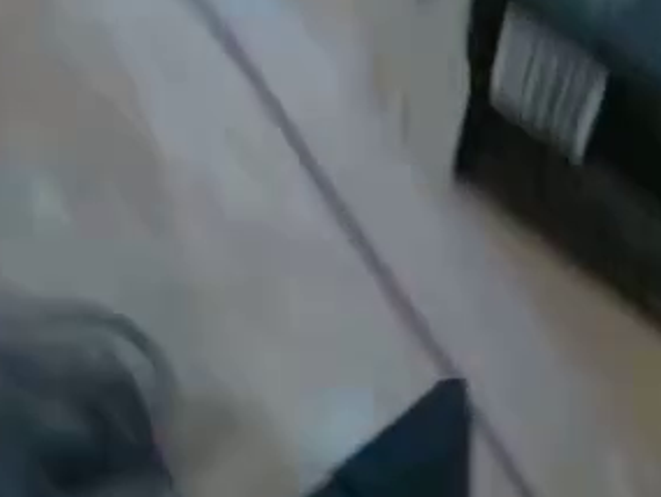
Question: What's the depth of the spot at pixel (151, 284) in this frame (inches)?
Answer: I'd say 8.1 in.

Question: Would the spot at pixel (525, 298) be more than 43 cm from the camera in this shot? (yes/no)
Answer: no

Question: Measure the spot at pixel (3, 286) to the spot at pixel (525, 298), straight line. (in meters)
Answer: Around 0.133 m, point to point.

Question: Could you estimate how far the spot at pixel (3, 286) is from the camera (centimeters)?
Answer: 20.7 cm or so.

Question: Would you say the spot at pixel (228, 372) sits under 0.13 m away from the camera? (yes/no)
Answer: no

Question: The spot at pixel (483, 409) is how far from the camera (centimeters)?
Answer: It's about 18.3 cm away.

